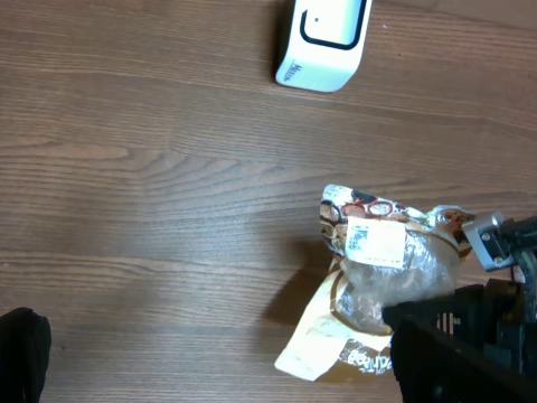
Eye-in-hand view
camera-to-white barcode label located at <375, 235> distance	12.3 inches.
